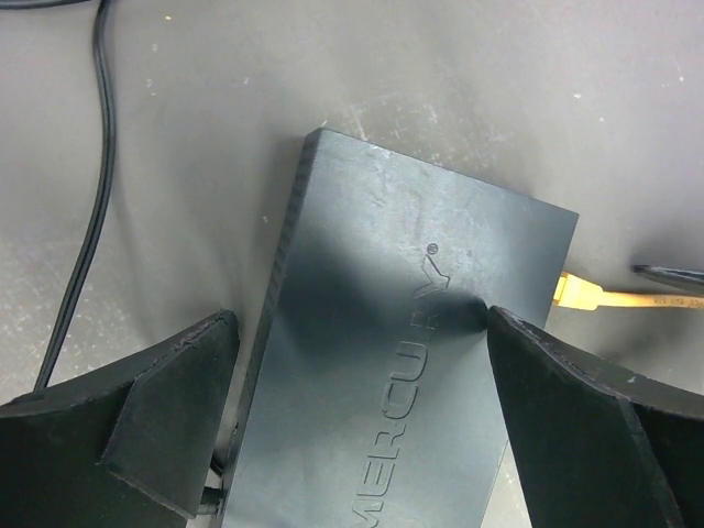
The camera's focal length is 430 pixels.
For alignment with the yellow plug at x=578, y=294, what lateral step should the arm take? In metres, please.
0.089 metres right
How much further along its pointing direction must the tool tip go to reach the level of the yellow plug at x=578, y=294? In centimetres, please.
Approximately 2.3 centimetres
